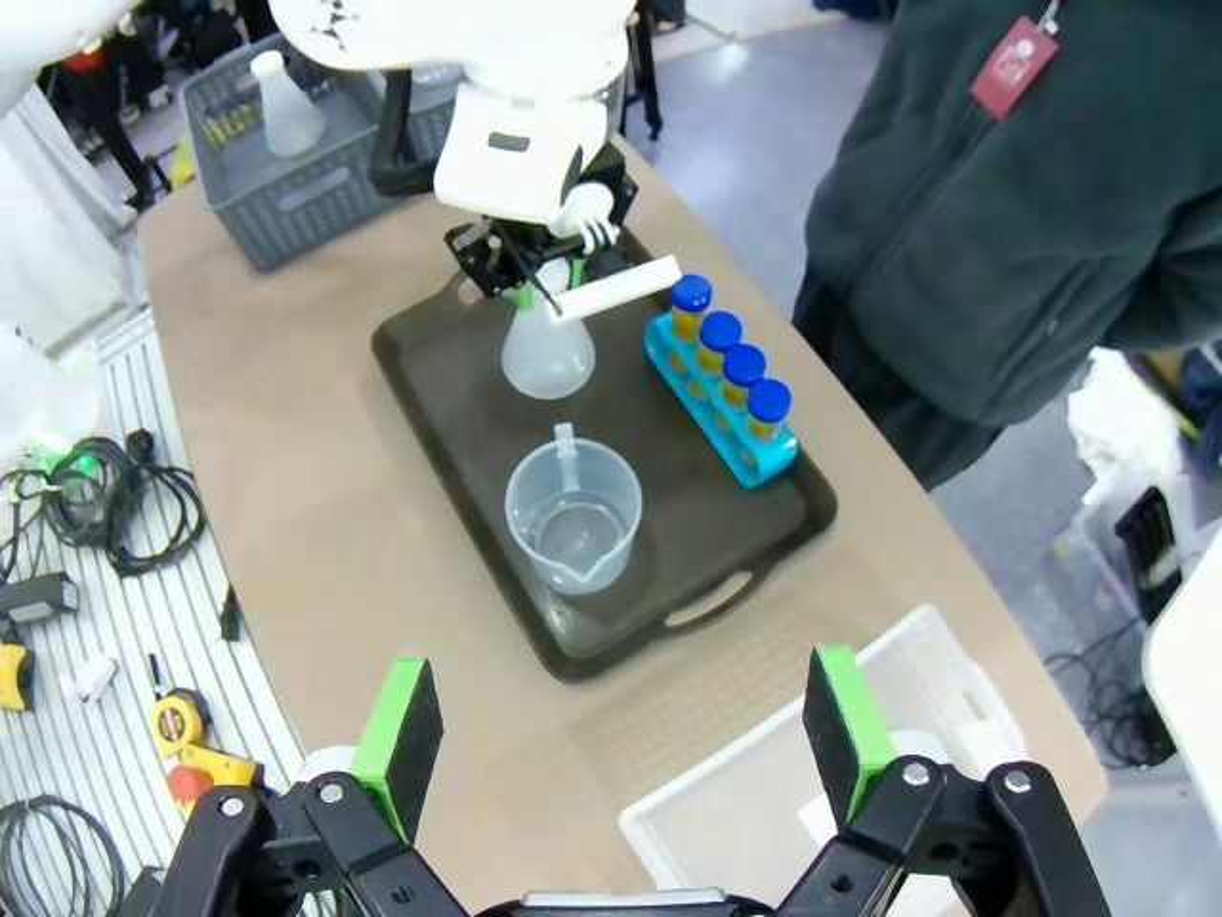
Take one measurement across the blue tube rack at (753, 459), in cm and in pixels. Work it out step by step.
True size ≈ 17.3 cm
Edge pixels: (661, 315), (778, 474)
Size in pixels = √((778 − 661)² + (474 − 315)²) = 197 px
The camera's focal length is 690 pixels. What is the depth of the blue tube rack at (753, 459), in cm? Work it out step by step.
Distance from the camera = focal length × true size ÷ size in pixels = 690 × 17.3 ÷ 197 = 60.6 cm
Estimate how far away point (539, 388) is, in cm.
60.3
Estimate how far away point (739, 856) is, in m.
0.493
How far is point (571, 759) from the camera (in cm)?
52.5
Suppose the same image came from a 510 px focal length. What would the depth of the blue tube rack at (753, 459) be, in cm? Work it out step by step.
Distance from the camera = focal length × true size ÷ size in pixels = 510 × 17.3 ÷ 197 = 44.8 cm
